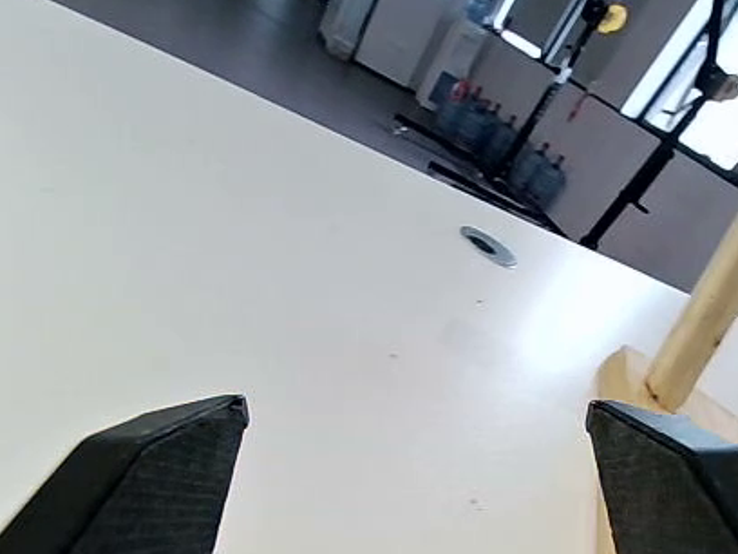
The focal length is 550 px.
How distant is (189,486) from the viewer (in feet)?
0.26

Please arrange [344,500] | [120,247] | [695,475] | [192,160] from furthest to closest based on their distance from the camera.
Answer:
[192,160]
[120,247]
[344,500]
[695,475]

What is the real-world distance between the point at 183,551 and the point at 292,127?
17.10 inches

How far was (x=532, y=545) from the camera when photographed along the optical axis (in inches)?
7.63

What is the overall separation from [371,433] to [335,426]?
15 mm

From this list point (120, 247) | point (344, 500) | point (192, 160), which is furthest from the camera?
point (192, 160)

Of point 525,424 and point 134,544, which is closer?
point 134,544

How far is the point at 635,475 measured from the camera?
2.97 inches

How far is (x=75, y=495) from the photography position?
6.2cm

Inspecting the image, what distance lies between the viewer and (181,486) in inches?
3.05

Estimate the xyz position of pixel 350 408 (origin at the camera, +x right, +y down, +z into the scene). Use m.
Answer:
(-0.008, 0.053, 0.217)

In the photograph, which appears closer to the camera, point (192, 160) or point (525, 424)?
point (525, 424)

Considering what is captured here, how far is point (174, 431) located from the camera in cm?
7.7

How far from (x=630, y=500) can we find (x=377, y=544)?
0.363ft

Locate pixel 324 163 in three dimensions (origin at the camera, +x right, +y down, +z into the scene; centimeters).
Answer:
(-3.2, -8.4, 44.6)

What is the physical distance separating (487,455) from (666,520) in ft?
0.56

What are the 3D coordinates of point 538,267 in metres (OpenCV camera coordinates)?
(0.156, -0.010, 0.502)

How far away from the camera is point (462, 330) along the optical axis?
32.0 cm

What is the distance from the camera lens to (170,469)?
0.243ft

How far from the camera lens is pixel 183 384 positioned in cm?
19.1

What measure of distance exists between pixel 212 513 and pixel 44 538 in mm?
35

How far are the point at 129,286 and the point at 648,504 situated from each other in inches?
7.95
